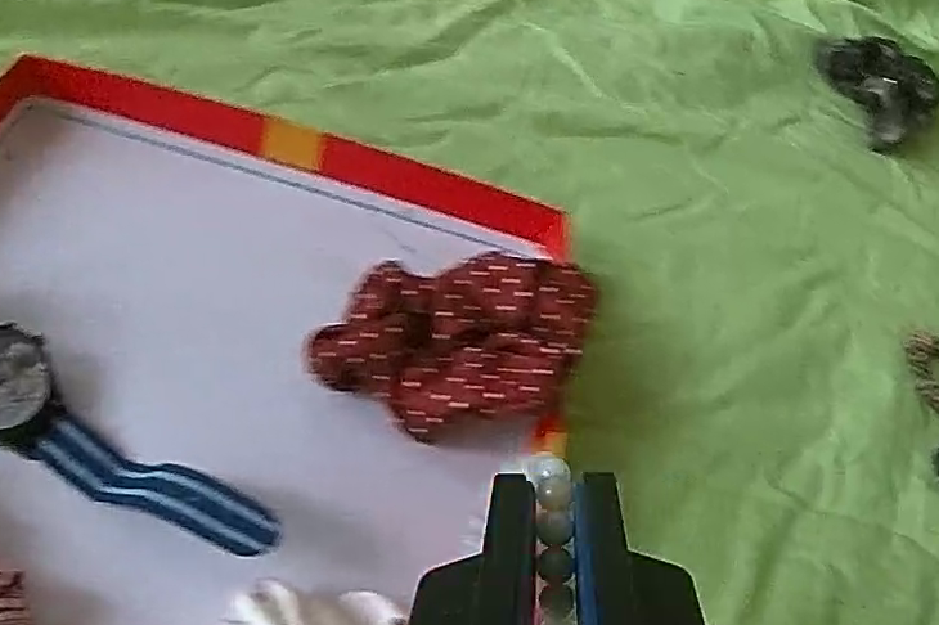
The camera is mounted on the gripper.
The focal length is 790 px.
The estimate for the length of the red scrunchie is 96 mm.
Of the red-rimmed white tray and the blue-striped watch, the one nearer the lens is the blue-striped watch.
